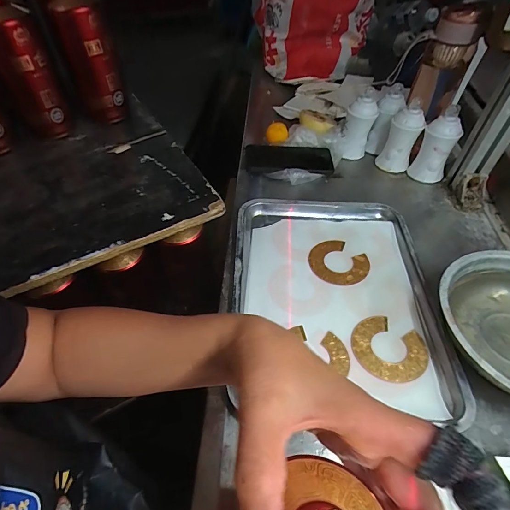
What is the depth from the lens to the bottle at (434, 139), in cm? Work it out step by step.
Opposite edges: (456, 105), (419, 182)
Real span parallel to the image plane ≈ 14.8 cm
Span in pixels = sqrt((456 - 419)^2 + (182 - 105)^2) = 85 px
Focal length ≈ 330 px
Distance = focal length * real span / span in pixels = 330 * 14.8 / 85 = 57.5 cm
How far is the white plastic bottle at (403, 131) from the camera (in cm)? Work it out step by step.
Opposite edges: (419, 99), (388, 172)
Real span parallel to the image plane ≈ 14.5 cm
Span in pixels = sqrt((419 - 388)^2 + (172 - 99)^2) = 79 px
Distance = focal length * real span / span in pixels = 330 * 14.5 / 79 = 60.6 cm
